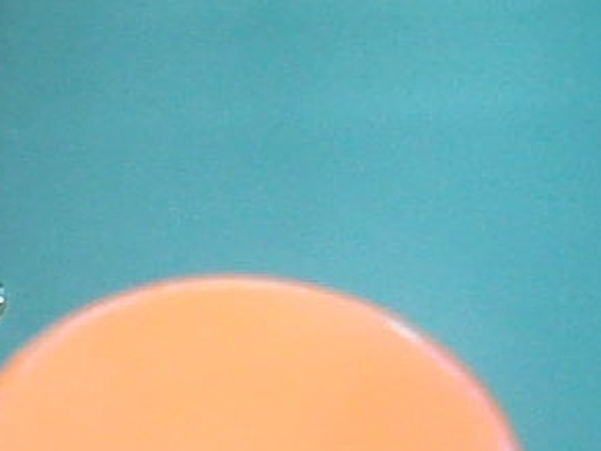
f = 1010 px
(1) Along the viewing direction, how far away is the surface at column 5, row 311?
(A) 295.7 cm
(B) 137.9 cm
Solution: B
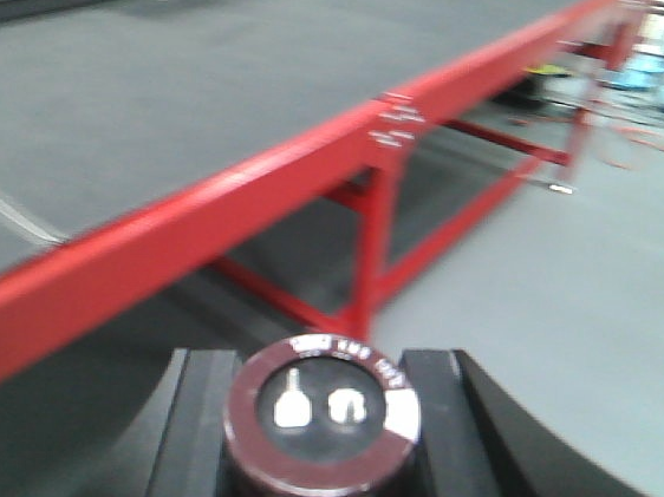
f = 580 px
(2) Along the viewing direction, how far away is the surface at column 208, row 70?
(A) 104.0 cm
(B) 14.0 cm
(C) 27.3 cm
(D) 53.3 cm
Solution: A
